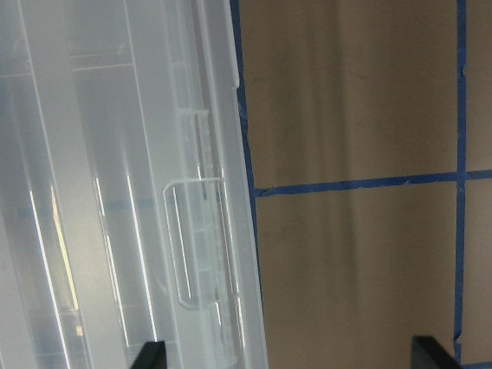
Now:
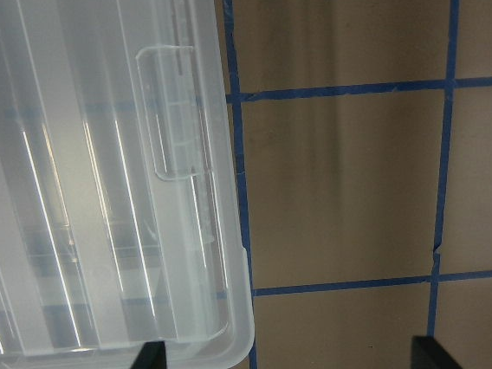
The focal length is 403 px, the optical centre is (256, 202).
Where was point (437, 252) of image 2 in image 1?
[458, 342]
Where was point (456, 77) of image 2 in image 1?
[467, 170]
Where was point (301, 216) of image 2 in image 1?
[318, 308]
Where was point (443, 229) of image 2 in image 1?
[462, 319]
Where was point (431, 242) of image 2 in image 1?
[451, 332]
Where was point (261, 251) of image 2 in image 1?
[276, 345]
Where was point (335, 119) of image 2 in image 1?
[349, 211]
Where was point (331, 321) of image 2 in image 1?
out of view
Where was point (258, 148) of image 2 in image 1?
[273, 241]
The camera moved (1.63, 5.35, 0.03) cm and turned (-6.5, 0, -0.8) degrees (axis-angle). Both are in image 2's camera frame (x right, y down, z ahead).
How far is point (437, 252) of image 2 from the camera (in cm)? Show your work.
In image 1: (458, 342)
Lens distortion: small
With the camera's turn undone = (458, 342) rotated by (6.5, 0, 0.8) degrees = (450, 295)
Parallax in y = 295 - 252 = 43 px
Pixels from centre = 295 - 202 = 93 px
Depth = (focal length × move down - pixels from centre × move ahead) / parallax = (403 × 5.35 - 93 × 0.03) / 43 = (2156.05 - 2.79) / 43 = 2153.26 / 43 = 50.1 cm
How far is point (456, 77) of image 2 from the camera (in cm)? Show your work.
In image 1: (467, 170)
Lens distortion: small
With the camera's turn undone = (467, 170) rotated by (6.5, 0, 0.8) degrees = (471, 126)
Parallax in y = 126 - 77 = 49 px
Pixels from centre = 126 - 202 = -76 px
Depth = (focal length × move down - pixels from centre × move ahead) / parallax = (403 × 5.35 - (-76) × 0.03) / 49 = (2156.05 - (-2.28)) / 49 = 2158.33 / 49 = 44.0 cm
